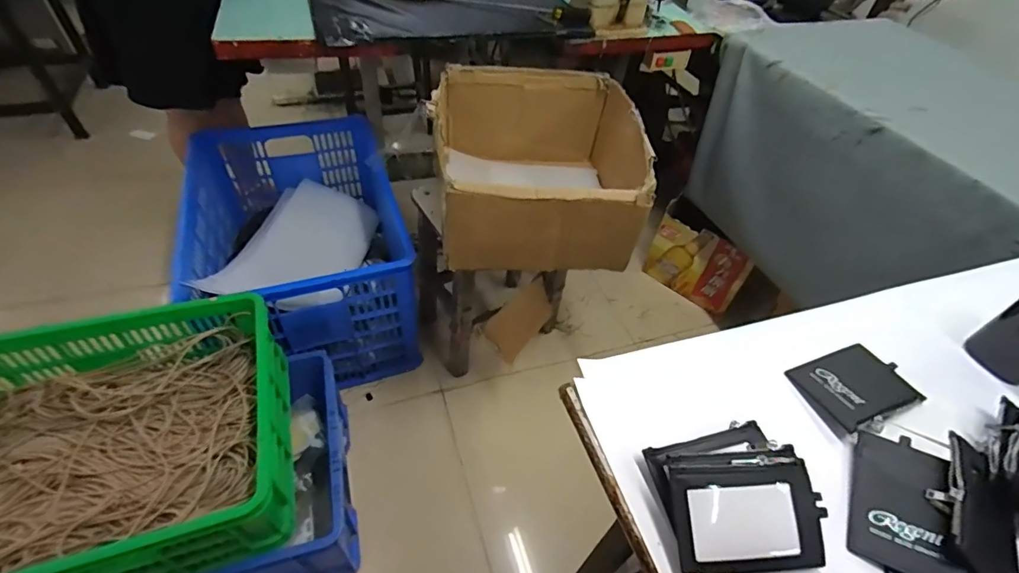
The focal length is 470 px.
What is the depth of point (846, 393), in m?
0.448
